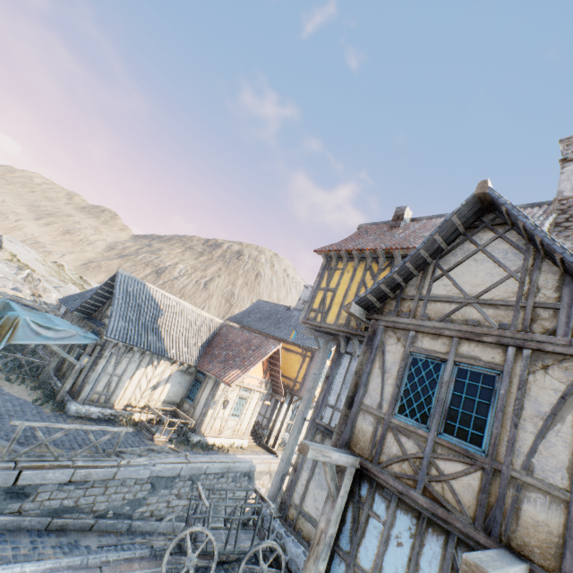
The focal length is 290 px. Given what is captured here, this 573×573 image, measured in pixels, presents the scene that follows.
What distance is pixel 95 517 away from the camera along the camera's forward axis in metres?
9.42

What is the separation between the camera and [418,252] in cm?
635

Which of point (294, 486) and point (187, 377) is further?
point (187, 377)

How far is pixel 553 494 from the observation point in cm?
369

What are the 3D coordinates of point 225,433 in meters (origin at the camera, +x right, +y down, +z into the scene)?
(-3.45, 8.28, 16.11)

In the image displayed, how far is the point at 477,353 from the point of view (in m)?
5.07

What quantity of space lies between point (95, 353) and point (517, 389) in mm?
15502

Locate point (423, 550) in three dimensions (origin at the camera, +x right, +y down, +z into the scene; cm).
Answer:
(216, 416, 452)

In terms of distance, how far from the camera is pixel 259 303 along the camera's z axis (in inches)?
1038

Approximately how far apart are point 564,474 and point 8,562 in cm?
1146

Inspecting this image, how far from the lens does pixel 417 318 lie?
6.23m

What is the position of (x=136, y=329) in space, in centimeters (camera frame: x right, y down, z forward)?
(-727, 211, 1390)

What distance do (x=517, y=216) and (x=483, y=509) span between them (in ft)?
15.5

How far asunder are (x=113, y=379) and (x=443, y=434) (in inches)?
544

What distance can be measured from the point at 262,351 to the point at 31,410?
10104mm

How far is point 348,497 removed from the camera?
5660mm

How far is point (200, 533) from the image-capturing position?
7.43 meters

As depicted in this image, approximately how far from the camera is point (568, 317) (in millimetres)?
4414

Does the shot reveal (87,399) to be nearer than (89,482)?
No

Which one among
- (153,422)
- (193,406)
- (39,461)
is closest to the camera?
(39,461)

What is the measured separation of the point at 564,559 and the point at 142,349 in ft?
48.0

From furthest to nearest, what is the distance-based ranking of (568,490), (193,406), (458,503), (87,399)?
(193,406)
(87,399)
(458,503)
(568,490)
